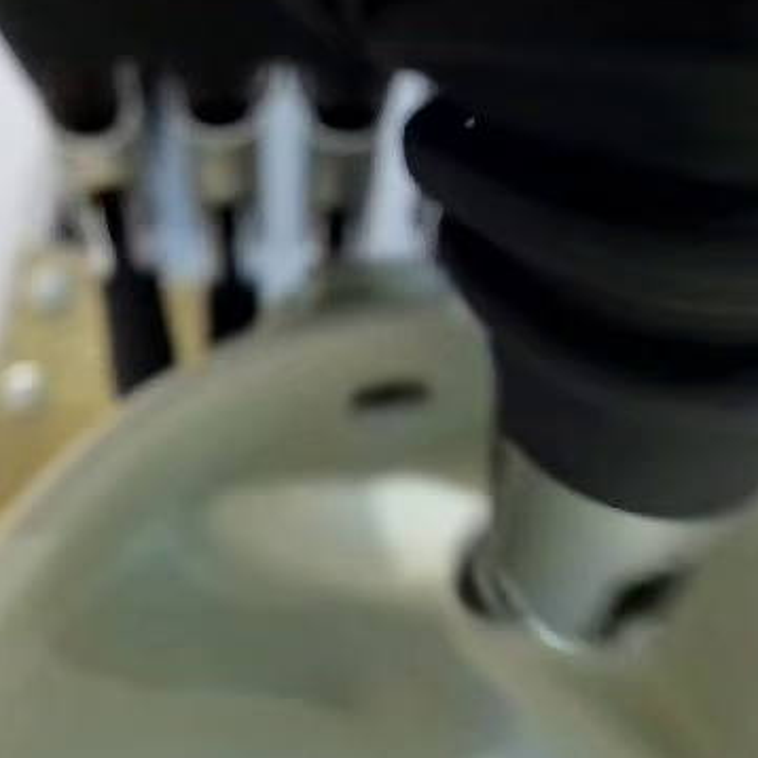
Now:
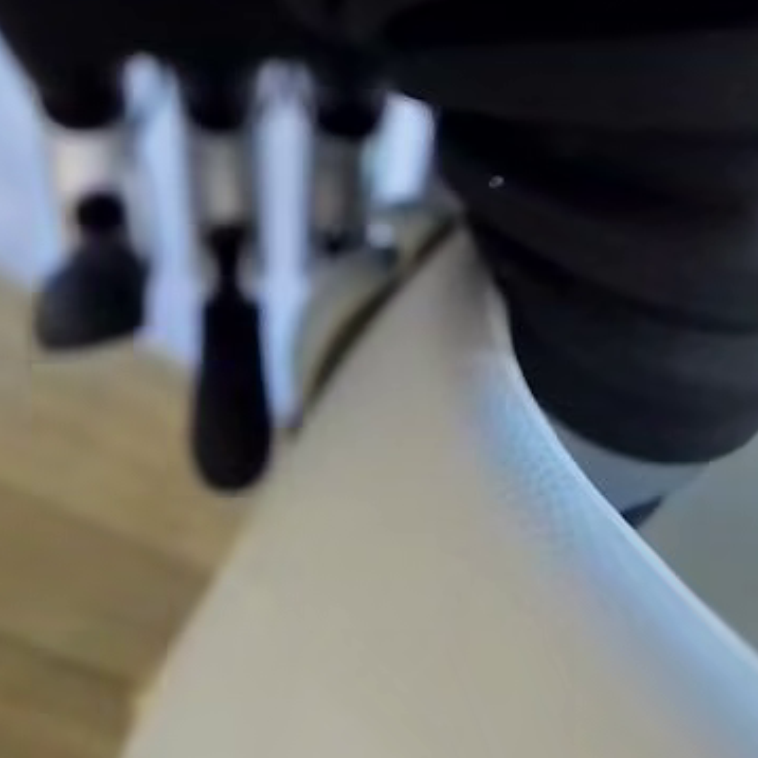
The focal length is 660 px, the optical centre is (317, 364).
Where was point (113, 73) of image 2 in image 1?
on the gripper
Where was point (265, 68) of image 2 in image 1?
on the gripper
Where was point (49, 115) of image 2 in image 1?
on the gripper
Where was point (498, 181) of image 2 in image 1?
on the gripper
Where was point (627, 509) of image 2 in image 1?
on the gripper
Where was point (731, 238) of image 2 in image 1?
on the gripper
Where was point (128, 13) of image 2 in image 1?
on the gripper
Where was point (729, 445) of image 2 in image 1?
on the gripper
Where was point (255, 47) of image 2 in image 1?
on the gripper
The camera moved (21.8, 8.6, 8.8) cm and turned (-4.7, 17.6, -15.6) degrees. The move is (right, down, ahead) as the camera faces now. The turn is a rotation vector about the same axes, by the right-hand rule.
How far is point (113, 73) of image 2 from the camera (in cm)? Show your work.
In image 1: it moves with the camera, so can't triangulate
Depth ≈ 9.7 cm
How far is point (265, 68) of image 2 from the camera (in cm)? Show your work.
In image 1: it moves with the camera, so can't triangulate
Depth ≈ 9.8 cm
